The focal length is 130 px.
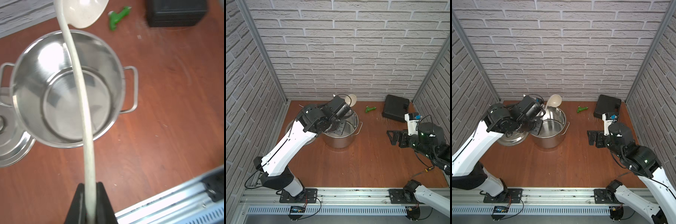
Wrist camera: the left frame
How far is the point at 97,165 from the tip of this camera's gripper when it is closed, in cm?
35.1

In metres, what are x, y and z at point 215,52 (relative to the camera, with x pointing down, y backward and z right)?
(-0.203, -0.536, 0.371)

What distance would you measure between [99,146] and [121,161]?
0.280 ft

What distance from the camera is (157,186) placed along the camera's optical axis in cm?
43.9

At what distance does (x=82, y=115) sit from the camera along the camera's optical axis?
0.08 metres

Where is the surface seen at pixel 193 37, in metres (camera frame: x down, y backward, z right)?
(-0.261, -0.535, 0.297)

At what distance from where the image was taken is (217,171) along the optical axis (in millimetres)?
472

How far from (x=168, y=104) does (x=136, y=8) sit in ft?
1.22

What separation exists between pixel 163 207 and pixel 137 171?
0.13 m

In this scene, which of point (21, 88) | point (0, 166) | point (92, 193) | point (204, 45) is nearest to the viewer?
point (92, 193)

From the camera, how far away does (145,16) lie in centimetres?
52.6

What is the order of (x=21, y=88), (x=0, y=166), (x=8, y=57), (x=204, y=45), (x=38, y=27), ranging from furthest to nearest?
1. (x=204, y=45)
2. (x=38, y=27)
3. (x=8, y=57)
4. (x=0, y=166)
5. (x=21, y=88)

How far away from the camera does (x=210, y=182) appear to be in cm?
45.7

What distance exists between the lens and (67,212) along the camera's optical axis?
0.39m

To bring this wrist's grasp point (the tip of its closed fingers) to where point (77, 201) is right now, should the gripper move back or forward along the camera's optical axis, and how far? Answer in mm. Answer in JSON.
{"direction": "back", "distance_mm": 23}

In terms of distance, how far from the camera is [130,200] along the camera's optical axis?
1.379 feet

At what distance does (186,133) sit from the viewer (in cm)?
47.7

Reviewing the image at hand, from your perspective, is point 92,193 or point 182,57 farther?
point 182,57

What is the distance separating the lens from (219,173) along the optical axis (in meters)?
0.47

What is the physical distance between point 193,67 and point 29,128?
57.4 centimetres

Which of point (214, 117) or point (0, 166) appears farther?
point (214, 117)

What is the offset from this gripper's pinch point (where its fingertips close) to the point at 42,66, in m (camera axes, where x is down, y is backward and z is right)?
(-0.172, -0.232, -0.179)

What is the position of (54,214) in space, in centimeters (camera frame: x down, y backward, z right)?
(31.5, -37.8, -18.9)

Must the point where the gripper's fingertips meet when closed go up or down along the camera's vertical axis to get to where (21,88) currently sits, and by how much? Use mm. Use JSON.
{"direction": "up", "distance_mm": 107}

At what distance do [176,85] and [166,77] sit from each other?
0.145 feet

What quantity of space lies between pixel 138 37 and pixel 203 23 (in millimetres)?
250
